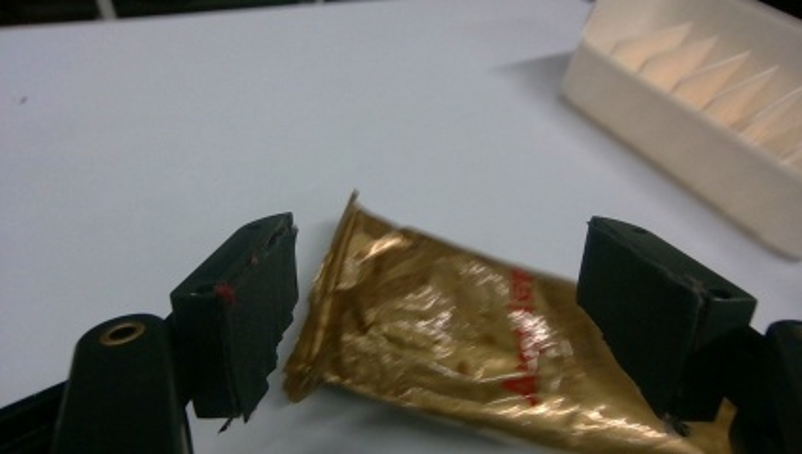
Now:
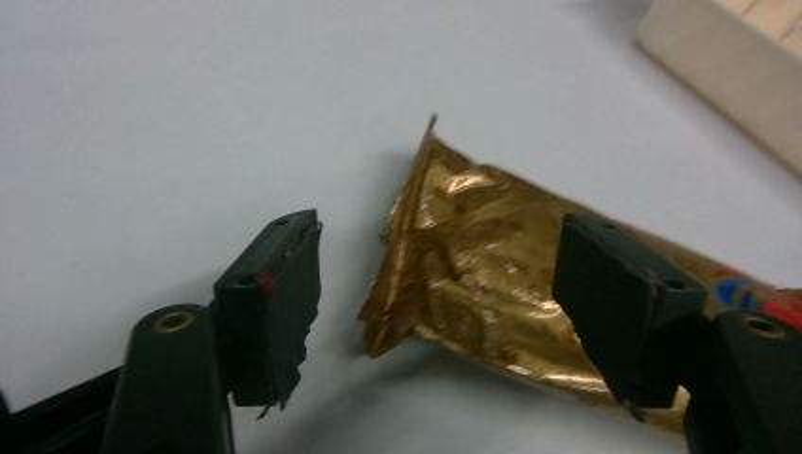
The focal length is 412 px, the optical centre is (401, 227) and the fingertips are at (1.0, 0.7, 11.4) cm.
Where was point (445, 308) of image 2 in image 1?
[353, 357]
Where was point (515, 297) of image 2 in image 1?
[414, 343]
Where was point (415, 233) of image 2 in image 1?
[338, 293]
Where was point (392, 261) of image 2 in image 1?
[317, 319]
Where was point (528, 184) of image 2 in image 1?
[438, 242]
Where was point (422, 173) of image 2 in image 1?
[346, 240]
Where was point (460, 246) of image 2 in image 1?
[371, 303]
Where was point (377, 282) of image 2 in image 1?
[300, 339]
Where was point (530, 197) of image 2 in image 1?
[438, 254]
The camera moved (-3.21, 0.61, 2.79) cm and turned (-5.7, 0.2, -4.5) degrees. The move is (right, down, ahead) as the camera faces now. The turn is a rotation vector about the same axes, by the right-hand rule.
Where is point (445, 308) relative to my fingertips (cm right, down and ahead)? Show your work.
In image 1: (353, 357)
Lens distortion: small
With the camera's turn undone = (353, 357) rotated by (5.7, -0.2, 4.5) degrees = (345, 309)
Disparity in x = 345 − 445 = -100 px
Pixels from centre = 345 − 401 = -56 px
Depth = (focal length × move right − pixels from centre × move ahead) / disparity = (412 × (-3.21) − (-56) × 2.79) / (-100) = (-1322.52 − (-156.24)) / (-100) = -1166.28 / (-100) = 11.7 cm
Right of the camera = (x − centre x) × depth / focal length = (445 − 401) × 11.7 / 412 = 1.2 cm
Down from the camera = (y − centre y) × depth / focal length = (308 − 227) × 11.7 / 412 = 2.3 cm
From the fingertips = (right, down, depth) − fingertips = (1.2, 2.3, 11.7) − (1.0, 0.7, 11.4) = (0.2, 1.6, 0.3) cm
Between the fingers? maybe
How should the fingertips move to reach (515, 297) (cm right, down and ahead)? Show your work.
In image 1: (414, 343)
Lens distortion: small
With the camera's turn undone = (414, 343) rotated by (5.7, -0.2, 4.5) degrees = (405, 300)
Disparity in x = 405 − 515 = -110 px
Pixels from centre = 405 − 401 = 4 px
Depth = (focal length × move right − pixels from centre × move ahead) / disparity = (412 × (-3.21) − 4 × 2.79) / (-110) = (-1322.52 − 11.16) / (-110) = -1333.68 / (-110) = 12.1 cm
Right of the camera = (x − centre x) × depth / focal length = (515 − 401) × 12.1 / 412 = 3.3 cm
Down from the camera = (y − centre y) × depth / focal length = (297 − 227) × 12.1 / 412 = 2.1 cm
From the fingertips = (right, down, depth) − fingertips = (3.3, 2.1, 12.1) − (1.0, 0.7, 11.4) = (2.3, 1.4, 0.7) cm
Between the fingers? maybe
